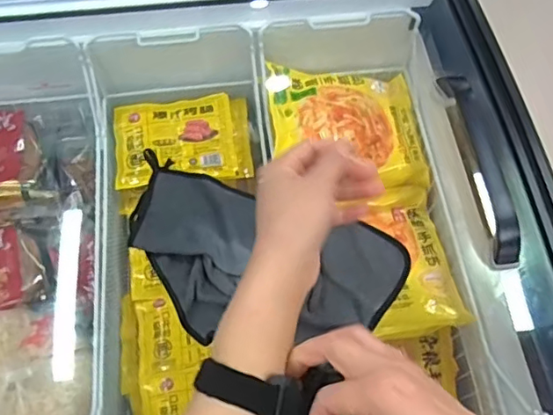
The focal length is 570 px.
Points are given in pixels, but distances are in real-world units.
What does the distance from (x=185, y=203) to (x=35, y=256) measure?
15.73 inches

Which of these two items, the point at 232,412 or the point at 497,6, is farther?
the point at 497,6

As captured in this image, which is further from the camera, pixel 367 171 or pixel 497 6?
pixel 497 6

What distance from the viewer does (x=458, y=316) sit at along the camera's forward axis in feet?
2.725

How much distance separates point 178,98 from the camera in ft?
3.419

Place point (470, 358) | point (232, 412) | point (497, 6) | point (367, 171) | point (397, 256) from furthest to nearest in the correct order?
point (497, 6) > point (470, 358) > point (397, 256) > point (367, 171) > point (232, 412)

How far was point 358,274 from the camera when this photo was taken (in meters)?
0.681

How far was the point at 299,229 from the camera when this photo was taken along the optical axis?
1.309 ft

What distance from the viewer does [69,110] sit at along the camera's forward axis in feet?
3.400

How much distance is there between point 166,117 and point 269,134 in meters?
0.187

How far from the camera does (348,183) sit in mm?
472

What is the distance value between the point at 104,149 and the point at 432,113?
55.1 centimetres

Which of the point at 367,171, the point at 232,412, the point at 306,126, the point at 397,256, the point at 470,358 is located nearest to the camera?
the point at 232,412

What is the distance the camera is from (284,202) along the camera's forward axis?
0.411 metres

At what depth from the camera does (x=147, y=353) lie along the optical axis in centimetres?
89.0

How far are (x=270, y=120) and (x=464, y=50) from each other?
32.2 cm

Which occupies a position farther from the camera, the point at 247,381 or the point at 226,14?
the point at 226,14

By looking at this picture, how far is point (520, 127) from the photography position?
756mm

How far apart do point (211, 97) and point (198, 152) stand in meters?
0.109

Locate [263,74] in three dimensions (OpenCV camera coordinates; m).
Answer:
(-0.022, -0.221, 0.949)

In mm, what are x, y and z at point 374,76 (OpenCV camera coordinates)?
(176, -237, 1032)

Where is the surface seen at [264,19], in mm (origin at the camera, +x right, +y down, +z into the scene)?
(-20, -303, 926)

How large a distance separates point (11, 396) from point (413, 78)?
2.648 feet
